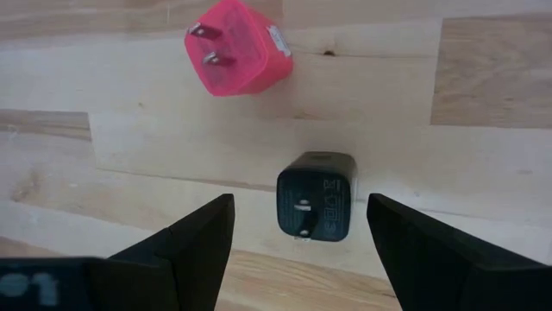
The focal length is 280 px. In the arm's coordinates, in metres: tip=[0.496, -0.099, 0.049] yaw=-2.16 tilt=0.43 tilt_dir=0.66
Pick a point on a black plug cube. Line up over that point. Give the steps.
Black plug cube: pixel (315, 180)
Spot straight below the gripper: (310, 200)
Error right in the image ≈ 0.002 m
Error up in the image ≈ 0.008 m
Image right, in the arm's axes = (cos(yaw), sin(yaw)) = (cos(-2.16), sin(-2.16)) = (-0.556, -0.831)
Image up, in the arm's axes = (-sin(yaw), cos(yaw)) = (0.831, -0.556)
Move = error right · image right + error up · image up = 0.002 · (-0.556, -0.831) + 0.008 · (0.831, -0.556) = (0.006, -0.006) m
Goal = tip + move = (0.496, -0.099) + (0.006, -0.006) = (0.502, -0.105) m
Distance to move = √(0.006² + (-0.006)²) = 0.008 m
Lined up already (within 0.02 m)? 0.008 < 0.02, so yes
